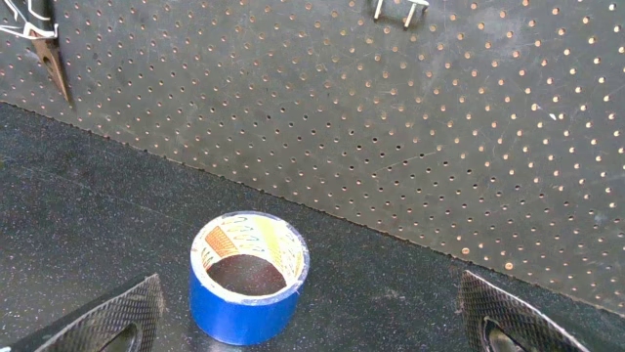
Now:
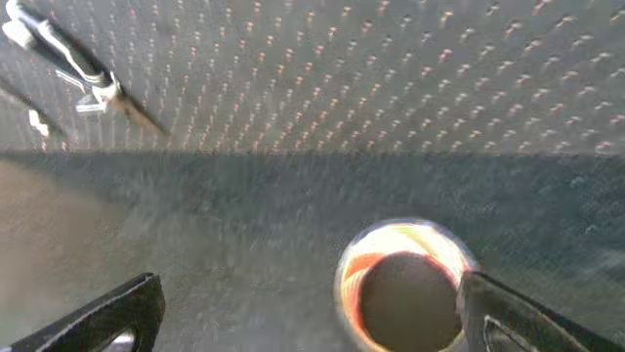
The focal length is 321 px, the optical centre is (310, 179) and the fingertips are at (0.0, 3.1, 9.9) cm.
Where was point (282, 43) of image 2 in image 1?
[227, 71]
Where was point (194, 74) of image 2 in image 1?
[139, 63]
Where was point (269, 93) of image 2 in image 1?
[194, 104]
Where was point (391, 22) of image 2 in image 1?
[304, 91]
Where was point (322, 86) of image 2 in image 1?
[240, 115]
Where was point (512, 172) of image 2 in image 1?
[351, 231]
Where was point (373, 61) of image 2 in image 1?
[284, 111]
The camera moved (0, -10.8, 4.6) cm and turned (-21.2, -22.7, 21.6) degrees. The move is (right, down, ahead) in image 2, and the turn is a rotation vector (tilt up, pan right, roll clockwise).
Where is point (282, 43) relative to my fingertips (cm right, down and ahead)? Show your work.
In image 1: (227, 71)
Lens distortion: small
Without the rotation = (227, 71) rotated by (21.2, 22.7, -21.6) degrees = (287, -53)
Shift in y = -53 − 43 = -96 px
Pixels from centre = -53 − 179 = -232 px
Depth = (focal length × move down − pixels from centre × move ahead) / shift = (321 × (-10.8) − (-232) × 4.6) / (-96) = (-3466.8 − (-1067.2)) / (-96) = -2399.6 / (-96) = 25.0 cm
Right of the camera = (x − centre x) × depth / focal length = (282 − 310) × 25.0 / 321 = -2.2 cm
Down from the camera = (y − centre y) × depth / focal length = (43 − 179) × 25.0 / 321 = -10.6 cm
Offset = (right, down, depth) − fingertips = (-2.2, -10.6, 25.0) − (0.0, 3.1, 9.9) = (-2.2, -13.7, 15.1) cm
Between the fingers? no
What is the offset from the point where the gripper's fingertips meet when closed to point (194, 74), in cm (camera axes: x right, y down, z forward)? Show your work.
In image 1: (139, 63)
Lens distortion: small
Without the rotation = (139, 63) rotated by (21.2, 22.7, -21.6) degrees = (211, -9)
Shift in y = -9 − 74 = -83 px
Pixels from centre = -9 − 179 = -188 px
Depth = (focal length × move down − pixels from centre × move ahead) / shift = (321 × (-10.8) − (-188) × 4.6) / (-83) = (-3466.8 − (-864.8)) / (-83) = -2602 / (-83) = 31.3 cm
Right of the camera = (x − centre x) × depth / focal length = (194 − 310) × 31.3 / 321 = -11.3 cm
Down from the camera = (y − centre y) × depth / focal length = (74 − 179) × 31.3 / 321 = -10.2 cm
Offset = (right, down, depth) − fingertips = (-11.3, -10.2, 31.3) − (0.0, 3.1, 9.9) = (-11.3, -13.3, 21.4) cm
Between the fingers? no
